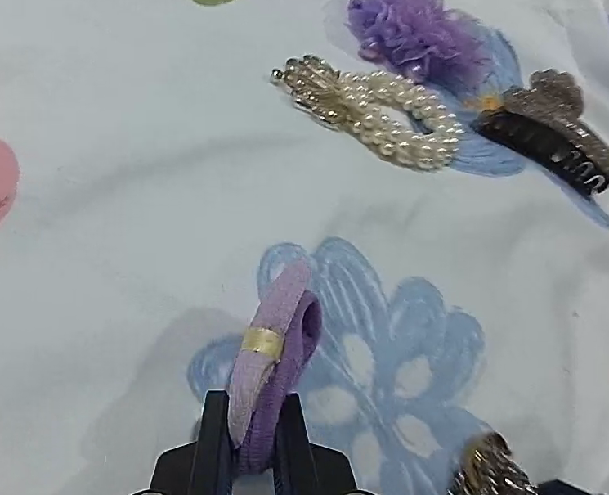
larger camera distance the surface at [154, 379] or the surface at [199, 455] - The surface at [154, 379]
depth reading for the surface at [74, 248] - 14 centimeters
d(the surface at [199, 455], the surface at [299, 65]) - 18 centimeters
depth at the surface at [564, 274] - 22 centimeters
